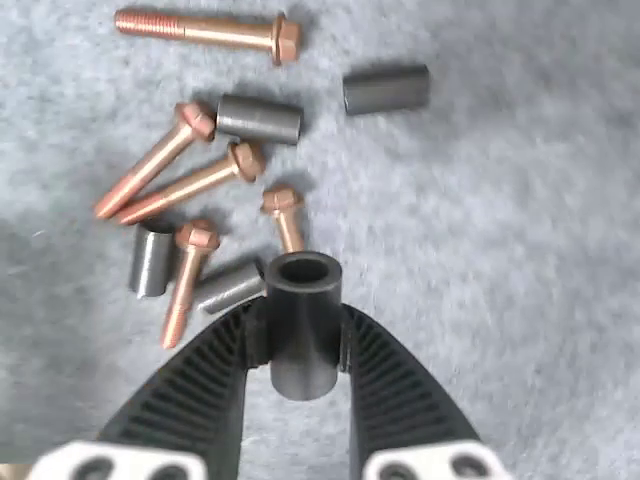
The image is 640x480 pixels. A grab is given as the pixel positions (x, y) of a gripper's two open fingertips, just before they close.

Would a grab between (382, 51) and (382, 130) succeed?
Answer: Yes

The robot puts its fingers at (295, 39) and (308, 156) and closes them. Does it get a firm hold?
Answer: No

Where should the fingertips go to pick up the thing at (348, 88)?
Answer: [[379, 41], [388, 137]]

